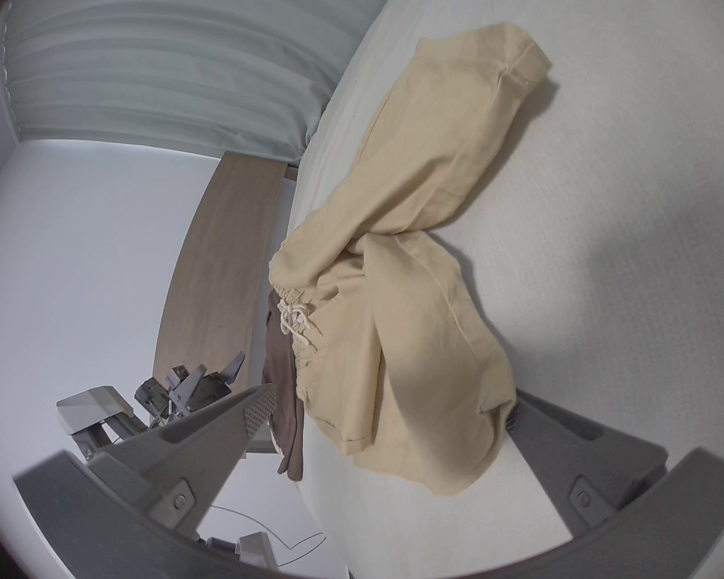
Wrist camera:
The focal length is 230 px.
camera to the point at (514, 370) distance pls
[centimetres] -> 9 cm.
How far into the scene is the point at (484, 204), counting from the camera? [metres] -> 0.11 m.
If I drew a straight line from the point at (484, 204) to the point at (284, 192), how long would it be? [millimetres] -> 1331 mm.
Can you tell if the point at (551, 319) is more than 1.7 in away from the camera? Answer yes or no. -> Yes.
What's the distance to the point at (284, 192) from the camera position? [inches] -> 48 in.
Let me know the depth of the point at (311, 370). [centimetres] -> 34 cm.
